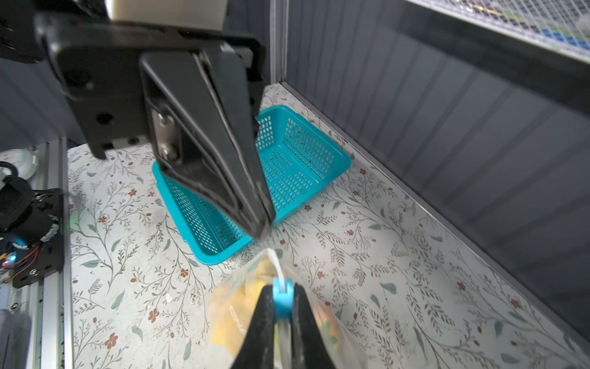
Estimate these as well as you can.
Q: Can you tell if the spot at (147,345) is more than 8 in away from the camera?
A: Yes
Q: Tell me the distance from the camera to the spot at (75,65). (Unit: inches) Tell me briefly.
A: That's 3.0 in.
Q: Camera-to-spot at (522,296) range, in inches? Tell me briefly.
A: That's 15.6 in.
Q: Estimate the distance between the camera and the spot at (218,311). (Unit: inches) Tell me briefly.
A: The spot at (218,311) sits about 14.1 in away.
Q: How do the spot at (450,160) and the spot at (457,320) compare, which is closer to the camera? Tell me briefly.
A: That's the spot at (457,320).
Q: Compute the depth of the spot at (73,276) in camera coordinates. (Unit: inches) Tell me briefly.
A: That's 15.3 in.
